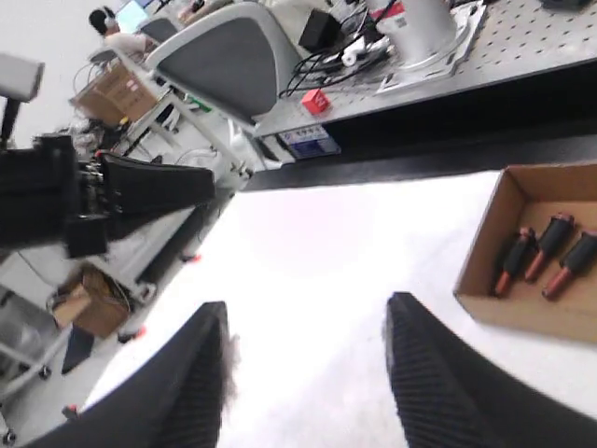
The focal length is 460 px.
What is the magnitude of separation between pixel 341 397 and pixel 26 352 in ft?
8.648

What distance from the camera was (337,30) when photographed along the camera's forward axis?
94.4 cm

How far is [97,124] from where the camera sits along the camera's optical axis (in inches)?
97.30

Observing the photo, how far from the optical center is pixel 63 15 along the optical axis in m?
3.542

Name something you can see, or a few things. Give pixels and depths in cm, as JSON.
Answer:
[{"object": "box", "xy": [521, 312], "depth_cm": 35.1}]

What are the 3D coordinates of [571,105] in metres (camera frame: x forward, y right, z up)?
(0.489, 0.285, 0.105)

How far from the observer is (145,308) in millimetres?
2384

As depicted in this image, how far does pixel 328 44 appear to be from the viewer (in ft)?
3.101

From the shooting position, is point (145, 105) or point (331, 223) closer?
point (331, 223)

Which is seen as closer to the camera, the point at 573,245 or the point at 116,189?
the point at 116,189

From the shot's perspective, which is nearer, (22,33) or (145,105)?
(145,105)

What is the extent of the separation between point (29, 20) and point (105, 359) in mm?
2641

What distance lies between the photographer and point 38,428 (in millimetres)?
2208

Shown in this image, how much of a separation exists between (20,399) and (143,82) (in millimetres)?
1856

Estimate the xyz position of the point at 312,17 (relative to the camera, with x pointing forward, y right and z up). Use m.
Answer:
(0.957, 0.023, 0.389)

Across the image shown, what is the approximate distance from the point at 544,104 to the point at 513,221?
157 mm

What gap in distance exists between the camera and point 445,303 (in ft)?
1.445

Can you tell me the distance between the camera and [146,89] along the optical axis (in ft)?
8.028
